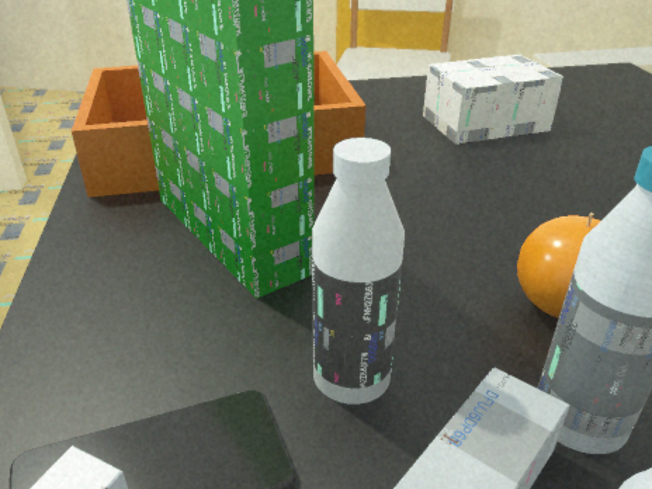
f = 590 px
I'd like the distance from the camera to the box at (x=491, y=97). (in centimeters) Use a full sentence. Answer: The camera sees the box at (x=491, y=97) at a depth of 70.4 centimetres.
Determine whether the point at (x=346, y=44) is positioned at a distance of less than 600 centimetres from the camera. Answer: yep
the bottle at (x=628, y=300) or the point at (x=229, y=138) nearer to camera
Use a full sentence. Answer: Weighing the bottle at (x=628, y=300) against the point at (x=229, y=138) for camera distance, the nearer is the bottle at (x=628, y=300).
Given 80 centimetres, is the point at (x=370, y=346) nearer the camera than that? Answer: yep
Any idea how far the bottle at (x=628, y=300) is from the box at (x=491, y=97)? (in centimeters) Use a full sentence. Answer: The real-world distance between the bottle at (x=628, y=300) and the box at (x=491, y=97) is approximately 44.8 centimetres.
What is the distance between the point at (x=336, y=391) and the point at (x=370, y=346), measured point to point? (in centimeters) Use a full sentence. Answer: The segment joining the point at (x=336, y=391) and the point at (x=370, y=346) has a length of 4.6 centimetres.
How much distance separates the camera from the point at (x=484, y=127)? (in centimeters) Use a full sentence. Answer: The z-distance from the camera to the point at (x=484, y=127) is 72.3 centimetres.
